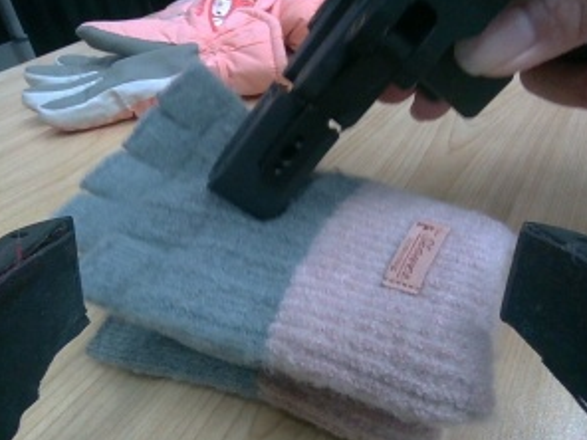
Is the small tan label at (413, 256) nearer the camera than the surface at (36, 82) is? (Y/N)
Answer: Y
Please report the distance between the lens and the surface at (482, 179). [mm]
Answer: 222 mm
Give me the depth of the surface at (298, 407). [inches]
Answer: 4.9 in
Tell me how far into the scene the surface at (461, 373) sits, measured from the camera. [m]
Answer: 0.102 m
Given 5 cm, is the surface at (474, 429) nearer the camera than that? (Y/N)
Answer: N
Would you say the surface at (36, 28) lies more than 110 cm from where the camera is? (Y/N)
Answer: Y
